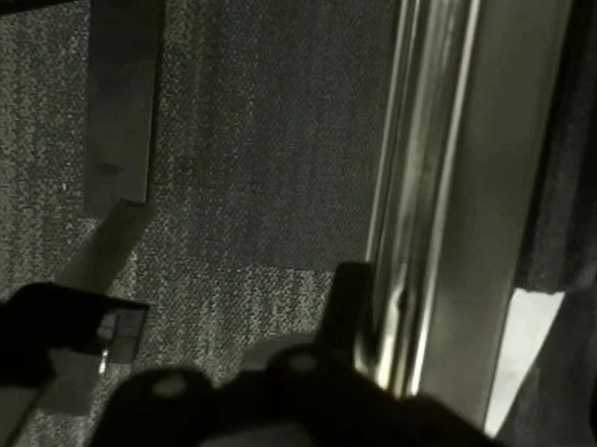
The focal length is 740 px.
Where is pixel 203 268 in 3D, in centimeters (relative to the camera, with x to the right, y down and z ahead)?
(-11.7, 5.6, 98.4)

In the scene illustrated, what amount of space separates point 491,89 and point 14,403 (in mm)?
170

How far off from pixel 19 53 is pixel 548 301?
80.6 cm

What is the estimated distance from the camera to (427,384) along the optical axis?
14.8 centimetres

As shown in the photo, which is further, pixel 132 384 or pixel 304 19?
pixel 304 19

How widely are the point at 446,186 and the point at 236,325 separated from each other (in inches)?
35.28

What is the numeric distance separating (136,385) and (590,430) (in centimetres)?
16.8

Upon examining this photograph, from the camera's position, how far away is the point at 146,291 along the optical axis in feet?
3.26

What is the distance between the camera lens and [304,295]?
999 millimetres

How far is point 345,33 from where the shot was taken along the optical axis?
87.7cm

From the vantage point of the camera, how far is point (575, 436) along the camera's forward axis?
0.23m

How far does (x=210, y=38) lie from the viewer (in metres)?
0.88

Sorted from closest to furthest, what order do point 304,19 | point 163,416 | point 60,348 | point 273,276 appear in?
point 163,416
point 60,348
point 304,19
point 273,276

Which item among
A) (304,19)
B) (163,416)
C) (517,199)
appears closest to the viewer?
(163,416)

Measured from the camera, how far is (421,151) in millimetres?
137

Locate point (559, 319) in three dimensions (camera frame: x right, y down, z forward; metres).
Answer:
(0.078, 0.030, 0.215)

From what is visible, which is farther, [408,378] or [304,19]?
[304,19]

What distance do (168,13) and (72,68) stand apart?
0.13 meters

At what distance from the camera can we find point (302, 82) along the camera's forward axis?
0.90 metres

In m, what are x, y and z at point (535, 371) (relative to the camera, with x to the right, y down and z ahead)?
(0.073, 0.046, 0.221)

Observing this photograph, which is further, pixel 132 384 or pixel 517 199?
pixel 517 199

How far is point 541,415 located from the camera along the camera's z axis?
0.23m

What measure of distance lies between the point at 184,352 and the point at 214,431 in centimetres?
93.4
